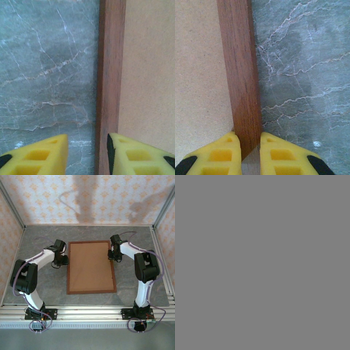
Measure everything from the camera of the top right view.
In this image, the depth of the board at [177, 73] is roughly 10 cm.
In this image, the depth of the rail at [239, 65] is roughly 8 cm.
In the plane normal to the approach direction, the tool must move to align with the rail at [239, 65] by 1 cm to the left and 5 cm up.
